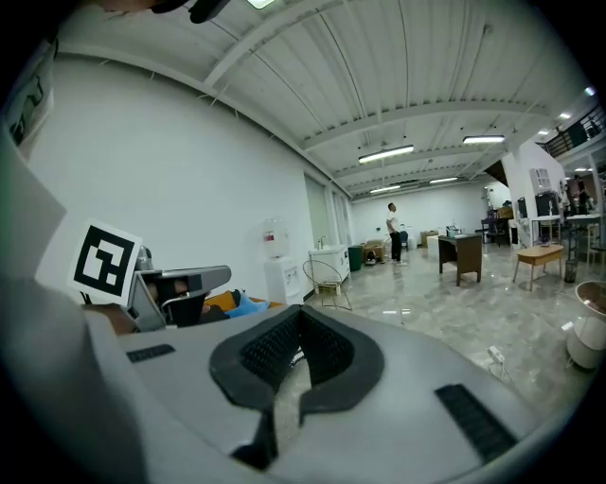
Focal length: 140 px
Which has more distance from the camera: the spot at pixel (253, 235) or the spot at pixel (408, 284)?

The spot at pixel (408, 284)

Which has more distance from the camera: the spot at pixel (213, 143) or the spot at pixel (270, 140)?

The spot at pixel (270, 140)

Which has more distance from the camera: the spot at pixel (236, 116) or the spot at pixel (311, 206)?

The spot at pixel (311, 206)

Determine whether the spot at pixel (179, 173) is positioned at a distance of less than 2 m from the camera. Answer yes or no.

Yes

Based on this photo, what's the distance between the spot at pixel (213, 143) and the spot at pixel (236, 116)?

0.64 m

Give me the direct distance from the spot at pixel (408, 284) to the spot at pixel (179, 173).

3.48 m

What distance is there between the spot at pixel (311, 206) and the spot at pixel (270, 140)?

1.69 m

